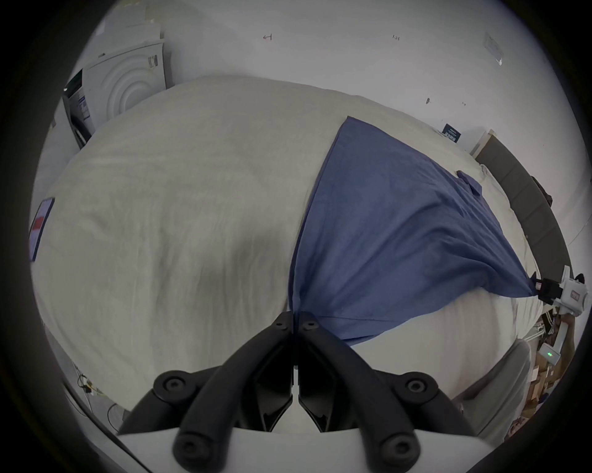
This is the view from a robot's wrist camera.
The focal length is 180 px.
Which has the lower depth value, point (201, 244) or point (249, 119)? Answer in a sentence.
Point (201, 244) is in front.
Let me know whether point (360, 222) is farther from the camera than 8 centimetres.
yep
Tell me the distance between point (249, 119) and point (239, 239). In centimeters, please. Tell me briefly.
About 27.9 centimetres, straight-line.
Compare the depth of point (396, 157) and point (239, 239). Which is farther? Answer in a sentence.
Point (396, 157) lies farther out.
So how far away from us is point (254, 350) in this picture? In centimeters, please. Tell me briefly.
Looks like 6.5 centimetres.
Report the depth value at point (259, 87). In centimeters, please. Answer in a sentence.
That's 48.7 centimetres.
